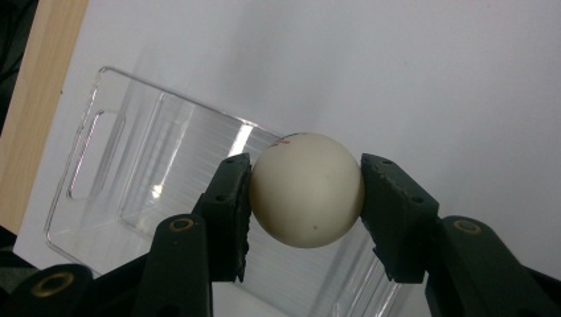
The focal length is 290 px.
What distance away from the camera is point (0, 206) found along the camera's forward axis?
14.72 inches

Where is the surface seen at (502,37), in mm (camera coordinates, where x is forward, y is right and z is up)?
(226, 176, 96)

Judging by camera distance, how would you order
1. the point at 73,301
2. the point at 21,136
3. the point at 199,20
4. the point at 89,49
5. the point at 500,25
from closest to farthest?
the point at 73,301, the point at 500,25, the point at 199,20, the point at 89,49, the point at 21,136

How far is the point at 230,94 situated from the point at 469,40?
21.0 cm

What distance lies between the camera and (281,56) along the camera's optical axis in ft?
0.877

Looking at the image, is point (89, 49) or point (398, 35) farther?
point (89, 49)

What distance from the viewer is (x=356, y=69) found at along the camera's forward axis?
0.253 meters

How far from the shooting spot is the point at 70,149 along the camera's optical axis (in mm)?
329

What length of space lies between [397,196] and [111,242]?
0.337 meters

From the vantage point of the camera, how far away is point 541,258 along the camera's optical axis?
225 millimetres

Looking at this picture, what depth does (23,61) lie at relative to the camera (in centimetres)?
35.6

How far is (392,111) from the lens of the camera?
9.73 inches

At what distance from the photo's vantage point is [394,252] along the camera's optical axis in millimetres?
73

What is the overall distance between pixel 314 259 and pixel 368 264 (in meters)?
0.048

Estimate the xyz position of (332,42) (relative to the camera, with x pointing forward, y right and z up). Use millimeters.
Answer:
(256, 47, 104)

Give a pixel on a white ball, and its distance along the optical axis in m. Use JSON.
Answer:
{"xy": [307, 190], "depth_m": 0.080}

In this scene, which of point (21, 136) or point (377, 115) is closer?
point (377, 115)

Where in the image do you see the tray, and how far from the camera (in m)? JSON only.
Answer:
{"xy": [106, 172], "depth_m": 0.316}

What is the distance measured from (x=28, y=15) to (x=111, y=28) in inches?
48.99
